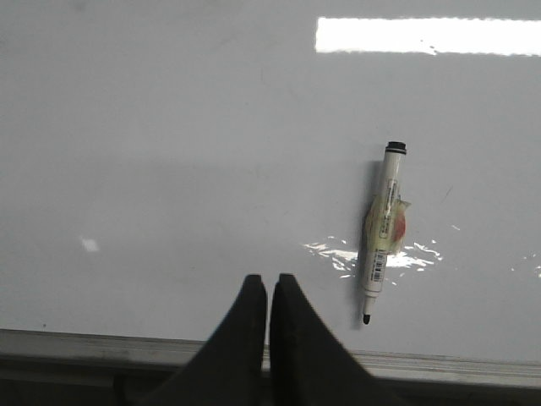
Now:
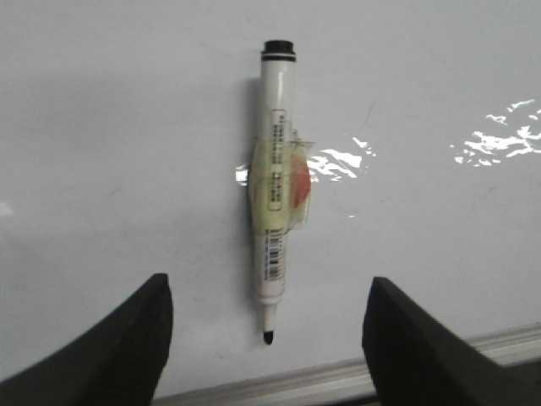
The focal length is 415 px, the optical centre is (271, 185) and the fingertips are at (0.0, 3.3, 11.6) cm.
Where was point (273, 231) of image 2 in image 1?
[380, 250]
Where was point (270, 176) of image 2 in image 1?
[382, 217]
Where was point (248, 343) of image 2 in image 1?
[350, 324]
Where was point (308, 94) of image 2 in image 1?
[409, 175]
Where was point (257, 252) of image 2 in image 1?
[367, 262]
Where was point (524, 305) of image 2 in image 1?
out of view
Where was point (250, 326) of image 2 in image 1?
[354, 313]
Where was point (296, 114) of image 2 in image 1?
[400, 186]
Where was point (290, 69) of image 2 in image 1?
[402, 159]
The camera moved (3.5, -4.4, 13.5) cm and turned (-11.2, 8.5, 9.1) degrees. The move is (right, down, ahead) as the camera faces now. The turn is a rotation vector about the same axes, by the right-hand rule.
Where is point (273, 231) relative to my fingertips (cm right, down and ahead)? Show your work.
Match in image 1: (380, 250)
Lens distortion: small
Corrected for the turn = (380, 250) rotated by (11.2, -8.5, -9.1) degrees = (318, 155)
Parallax in y = 155 − 231 = -76 px
Pixels from centre = 155 − 185 = -30 px
Depth = (focal length × move down − pixels from centre × move ahead) ÷ parallax = (415 × (-4.4) − (-30) × 13.5) ÷ (-76) = (-1826 − (-405)) ÷ (-76) = -1421 ÷ (-76) = 18.7 cm
Right of the camera = (x − centre x) × depth ÷ focal length = (273 − 271) × 18.7 ÷ 415 = 0.1 cm
Down from the camera = (y − centre y) × depth ÷ focal length = (231 − 185) × 18.7 ÷ 415 = 2.1 cm
Offset = (right, down, depth) − fingertips = (0.1, 2.1, 18.7) − (0.0, 3.3, 11.6) = (0.1, -1.2, 7.1) cm
If I closed now, would that point be between the fingertips? no
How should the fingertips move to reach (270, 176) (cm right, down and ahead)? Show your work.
Match in image 1: (382, 217)
Lens distortion: small
Corrected for the turn = (382, 217) rotated by (11.2, -8.5, -9.1) degrees = (316, 123)
Parallax in y = 123 − 176 = -53 px
Pixels from centre = 123 − 185 = -62 px
Depth = (focal length × move down − pixels from centre × move ahead) ÷ parallax = (415 × (-4.4) − (-62) × 13.5) ÷ (-53) = (-1826 − (-837)) ÷ (-53) = -989 ÷ (-53) = 18.7 cm
Right of the camera = (x − centre x) × depth ÷ focal length = (270 − 271) × 18.7 ÷ 415 = 0.0 cm
Down from the camera = (y − centre y) × depth ÷ focal length = (176 − 185) × 18.7 ÷ 415 = -0.4 cm
Offset = (right, down, depth) − fingertips = (0.0, -0.4, 18.7) − (0.0, 3.3, 11.6) = (0.0, -3.7, 7.1) cm
If I closed now, would that point be between the fingertips? no
